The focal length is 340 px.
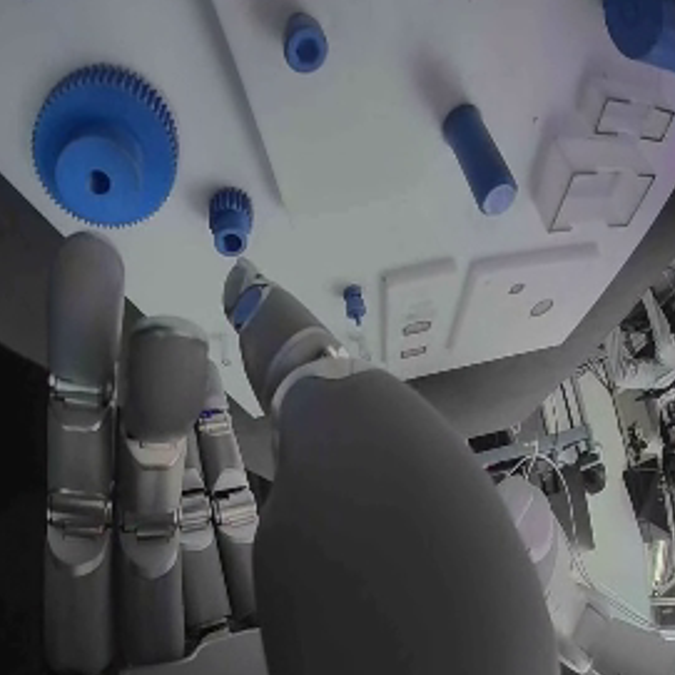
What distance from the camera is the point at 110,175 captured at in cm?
10.8

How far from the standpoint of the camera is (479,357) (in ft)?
1.146

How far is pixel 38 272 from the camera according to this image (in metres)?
0.153

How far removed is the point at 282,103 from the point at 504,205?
0.086 meters

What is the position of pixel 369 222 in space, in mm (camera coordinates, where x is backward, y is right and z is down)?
(-187, 18, -51)

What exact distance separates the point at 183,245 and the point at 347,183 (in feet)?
0.293

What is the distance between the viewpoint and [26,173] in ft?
0.342

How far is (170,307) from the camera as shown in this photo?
0.203m

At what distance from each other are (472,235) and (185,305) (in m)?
0.187

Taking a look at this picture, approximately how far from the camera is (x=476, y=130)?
123 mm

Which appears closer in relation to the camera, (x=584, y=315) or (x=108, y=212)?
(x=108, y=212)

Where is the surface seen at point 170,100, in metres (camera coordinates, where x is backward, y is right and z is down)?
(-0.112, -0.061, -0.078)

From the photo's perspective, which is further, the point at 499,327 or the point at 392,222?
the point at 499,327

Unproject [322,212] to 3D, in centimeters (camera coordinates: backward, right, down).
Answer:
(-16.7, -0.7, -5.0)

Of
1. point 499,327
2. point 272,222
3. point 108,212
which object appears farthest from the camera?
point 499,327

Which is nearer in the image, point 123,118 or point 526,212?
point 123,118

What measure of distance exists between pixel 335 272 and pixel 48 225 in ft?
0.559

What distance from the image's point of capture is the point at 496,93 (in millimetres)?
126

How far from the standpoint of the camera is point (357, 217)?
0.597 ft

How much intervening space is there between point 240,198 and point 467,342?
0.238 metres

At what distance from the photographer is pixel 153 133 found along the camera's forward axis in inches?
4.33

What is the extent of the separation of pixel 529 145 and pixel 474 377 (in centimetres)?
29.3

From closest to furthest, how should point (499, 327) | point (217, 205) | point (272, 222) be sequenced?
point (217, 205) < point (272, 222) < point (499, 327)
